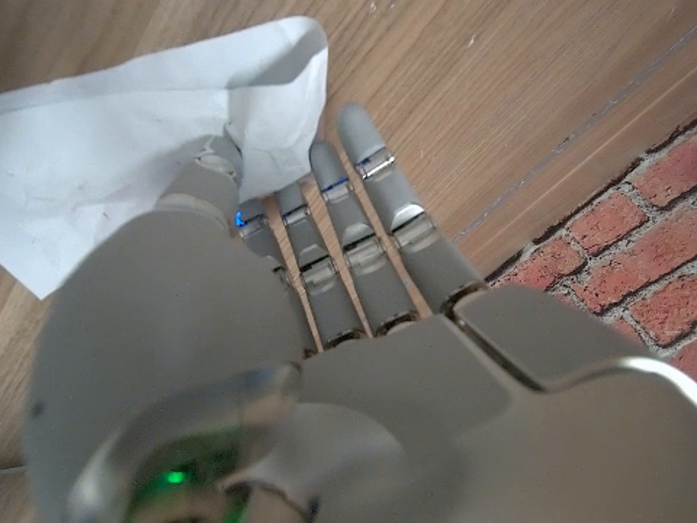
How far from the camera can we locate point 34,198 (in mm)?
111

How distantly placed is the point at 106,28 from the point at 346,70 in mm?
94

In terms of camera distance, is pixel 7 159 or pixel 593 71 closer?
pixel 7 159

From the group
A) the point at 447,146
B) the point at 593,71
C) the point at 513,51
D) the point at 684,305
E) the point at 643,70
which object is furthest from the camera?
the point at 684,305

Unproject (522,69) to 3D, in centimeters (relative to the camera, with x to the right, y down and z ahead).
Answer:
(10.9, -11.3, 22.7)

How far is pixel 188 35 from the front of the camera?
107mm

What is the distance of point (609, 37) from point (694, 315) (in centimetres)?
42.9

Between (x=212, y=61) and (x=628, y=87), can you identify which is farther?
(x=628, y=87)

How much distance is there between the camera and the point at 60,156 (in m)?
0.107

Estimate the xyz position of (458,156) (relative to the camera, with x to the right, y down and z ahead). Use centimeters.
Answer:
(8.0, -7.3, 25.8)

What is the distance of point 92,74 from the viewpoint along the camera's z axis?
0.321 feet

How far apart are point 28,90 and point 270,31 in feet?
0.269

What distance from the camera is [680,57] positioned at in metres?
0.349

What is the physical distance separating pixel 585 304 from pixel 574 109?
0.353 meters

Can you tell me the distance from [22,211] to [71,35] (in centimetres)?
6.7

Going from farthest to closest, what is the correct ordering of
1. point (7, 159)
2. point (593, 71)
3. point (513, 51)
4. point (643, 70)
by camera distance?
point (643, 70) > point (593, 71) > point (513, 51) > point (7, 159)

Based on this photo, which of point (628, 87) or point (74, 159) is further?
point (628, 87)

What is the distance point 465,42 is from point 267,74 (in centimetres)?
11.6

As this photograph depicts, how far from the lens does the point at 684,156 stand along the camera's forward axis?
1.741 feet

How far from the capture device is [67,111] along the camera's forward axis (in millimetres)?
100

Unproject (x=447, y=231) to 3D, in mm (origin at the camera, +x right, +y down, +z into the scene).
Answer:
(101, -28, 354)

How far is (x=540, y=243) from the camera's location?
23.36 inches

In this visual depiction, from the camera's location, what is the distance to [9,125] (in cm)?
9.4
